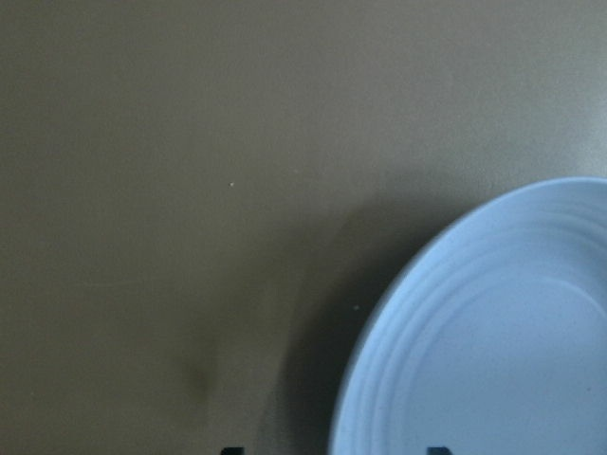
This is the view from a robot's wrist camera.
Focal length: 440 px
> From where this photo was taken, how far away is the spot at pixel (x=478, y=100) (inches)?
7.9 inches.
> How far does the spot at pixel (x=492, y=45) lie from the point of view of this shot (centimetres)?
20.2 centimetres.
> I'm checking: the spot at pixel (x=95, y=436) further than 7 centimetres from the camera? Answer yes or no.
Yes.
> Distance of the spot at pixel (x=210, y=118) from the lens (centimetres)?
16.6 centimetres.
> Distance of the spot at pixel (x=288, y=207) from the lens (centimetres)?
17.6 centimetres.
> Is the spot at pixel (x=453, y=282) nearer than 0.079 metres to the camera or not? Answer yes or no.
No.
